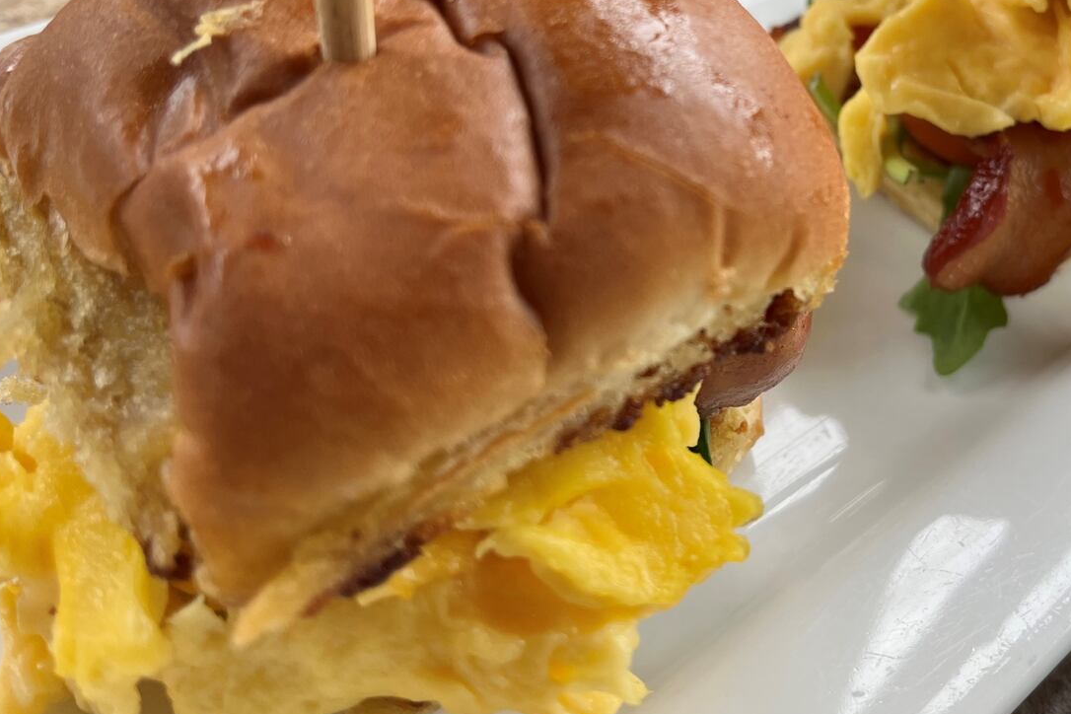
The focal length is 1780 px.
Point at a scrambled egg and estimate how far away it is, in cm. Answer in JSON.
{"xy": [979, 38], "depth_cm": 23.7}
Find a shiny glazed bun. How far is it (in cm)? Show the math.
Location: (416, 205)
Edges: (95, 262), (826, 136)
Size in pixels = √((826 − 95)² + (262 − 136)²) = 742 px
Real size ≈ 6.8 cm
Distance from the camera = focal length × real size ÷ size in pixels = 1780 × 6.8 ÷ 742 = 16.3 cm
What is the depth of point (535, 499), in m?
0.168
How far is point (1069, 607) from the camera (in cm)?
19.0
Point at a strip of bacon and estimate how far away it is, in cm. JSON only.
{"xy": [1018, 212], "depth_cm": 23.3}
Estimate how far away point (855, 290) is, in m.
0.238
